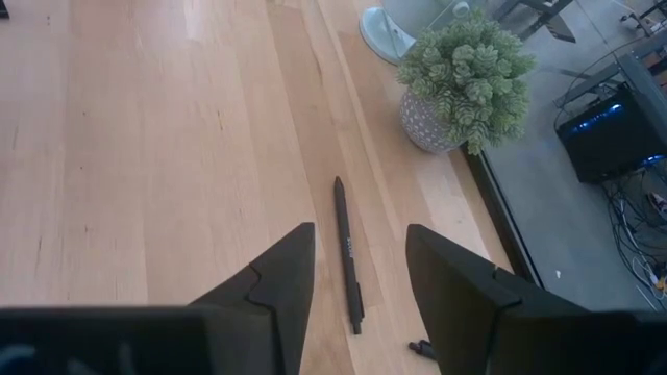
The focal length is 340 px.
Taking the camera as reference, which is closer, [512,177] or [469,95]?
[469,95]

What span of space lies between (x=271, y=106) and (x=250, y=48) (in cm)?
7.7

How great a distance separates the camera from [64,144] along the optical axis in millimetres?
243

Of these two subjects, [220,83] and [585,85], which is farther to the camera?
[585,85]

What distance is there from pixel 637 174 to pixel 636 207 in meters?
0.263

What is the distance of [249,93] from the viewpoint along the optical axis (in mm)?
338

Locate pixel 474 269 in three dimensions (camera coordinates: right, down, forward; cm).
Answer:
(3.1, 1.8, 7.3)

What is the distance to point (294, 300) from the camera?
72mm

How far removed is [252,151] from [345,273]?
0.138 m

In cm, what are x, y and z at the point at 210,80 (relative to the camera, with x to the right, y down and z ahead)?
(-11.7, -10.2, 32.4)

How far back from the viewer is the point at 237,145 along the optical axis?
30.6 centimetres

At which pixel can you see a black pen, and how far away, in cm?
[349,255], 30.2 cm

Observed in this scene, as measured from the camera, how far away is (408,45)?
0.451 m

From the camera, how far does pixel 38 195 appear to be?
0.223 meters

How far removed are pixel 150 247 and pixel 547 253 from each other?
1908 mm

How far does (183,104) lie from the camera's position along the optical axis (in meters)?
0.300

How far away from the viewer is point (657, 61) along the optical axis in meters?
2.300

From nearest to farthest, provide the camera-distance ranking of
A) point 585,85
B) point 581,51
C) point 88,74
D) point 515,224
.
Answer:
point 88,74 < point 515,224 < point 585,85 < point 581,51
